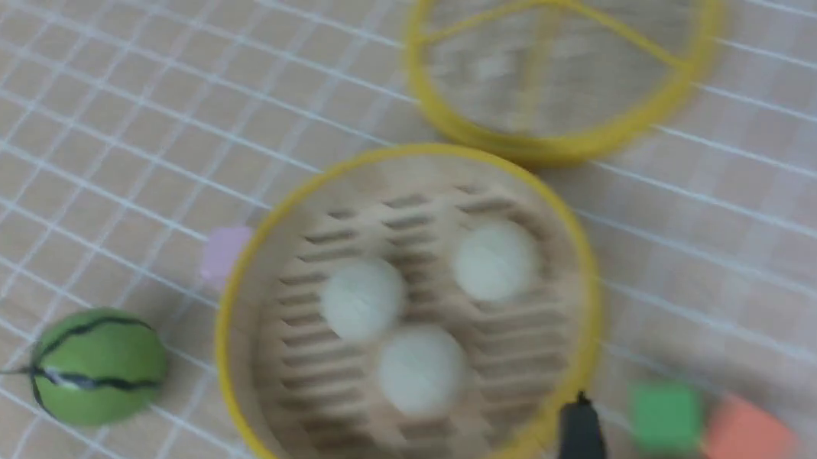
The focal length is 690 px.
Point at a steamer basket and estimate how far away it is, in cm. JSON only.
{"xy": [231, 305], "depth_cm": 40.8}
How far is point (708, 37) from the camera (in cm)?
46.4
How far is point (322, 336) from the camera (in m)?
0.436
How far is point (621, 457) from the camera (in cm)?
40.1
